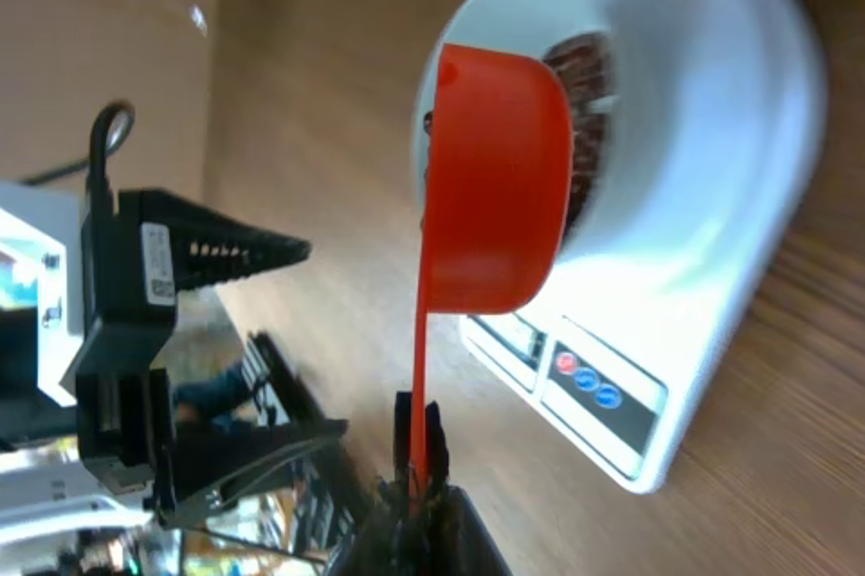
Query: whats the distance to the scale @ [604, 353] from the gripper fingers
Round it.
Result: That's about 0.19 metres.
